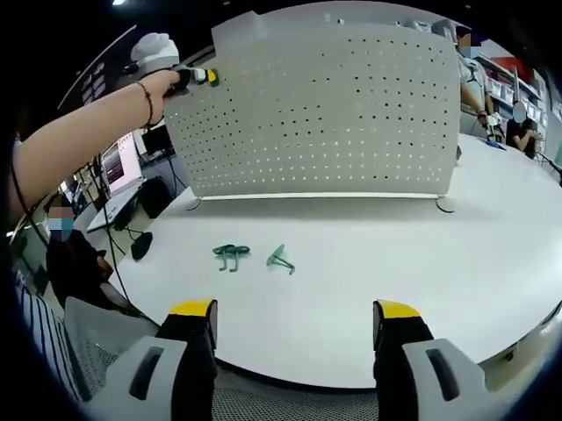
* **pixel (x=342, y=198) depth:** 40cm.
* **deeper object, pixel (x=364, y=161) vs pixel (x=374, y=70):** Pixel (x=364, y=161).
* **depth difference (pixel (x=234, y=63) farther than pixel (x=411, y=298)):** 7cm.
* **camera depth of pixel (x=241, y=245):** 35cm.
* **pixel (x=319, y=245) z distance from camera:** 31cm.
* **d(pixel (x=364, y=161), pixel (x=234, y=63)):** 34cm.
